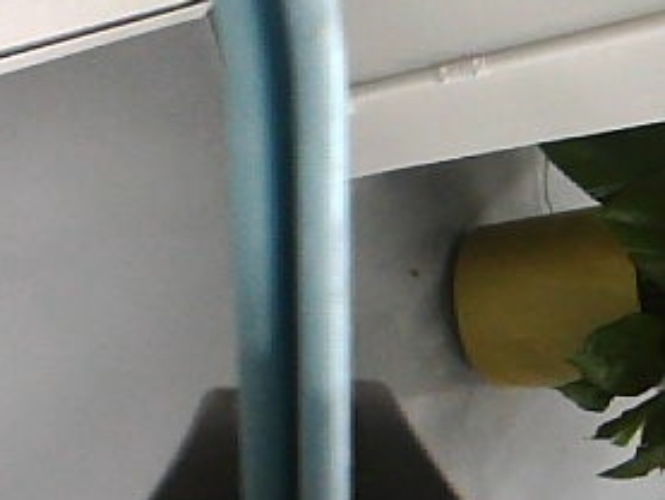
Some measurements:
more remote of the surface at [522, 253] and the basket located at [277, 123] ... The surface at [522, 253].
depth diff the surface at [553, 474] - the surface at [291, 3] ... 6.2 feet.
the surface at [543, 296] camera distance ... 5.4 feet.
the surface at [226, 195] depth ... 4.8 feet.
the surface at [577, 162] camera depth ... 4.9 feet.
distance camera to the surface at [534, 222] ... 5.7 feet.
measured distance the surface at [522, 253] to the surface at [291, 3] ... 5.4 feet.
